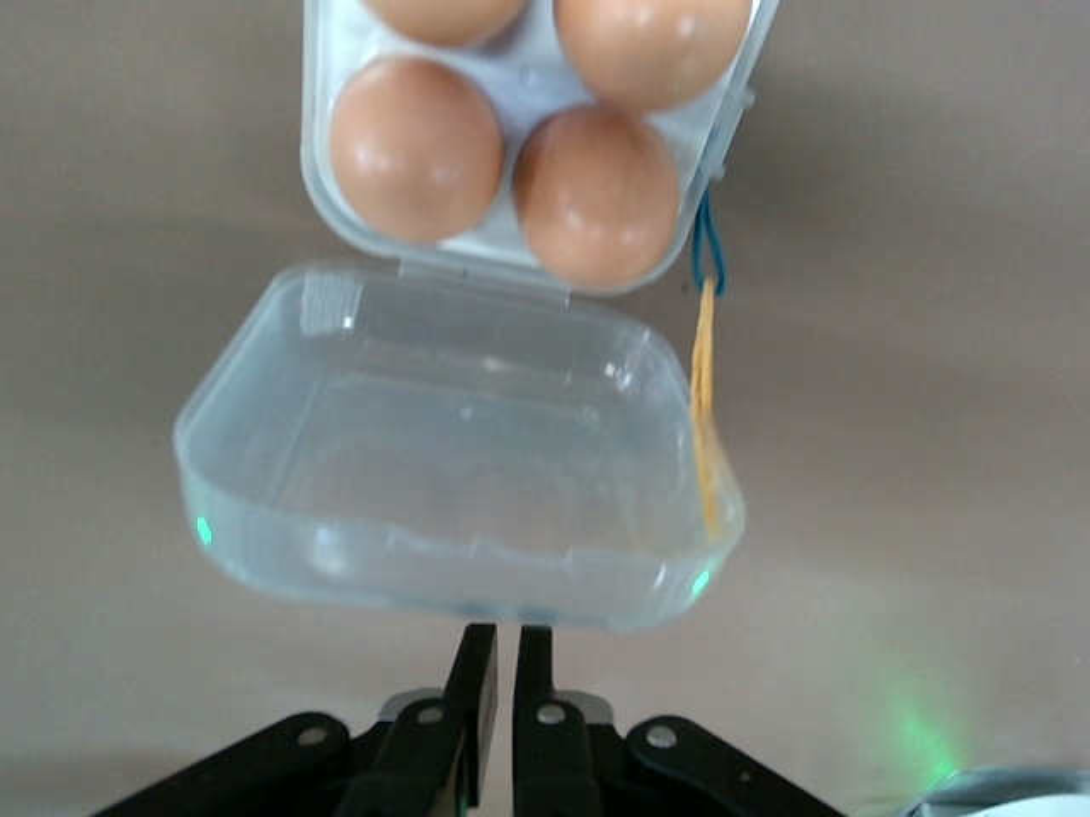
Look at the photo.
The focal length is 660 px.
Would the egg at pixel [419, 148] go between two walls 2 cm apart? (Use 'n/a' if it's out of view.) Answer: No.
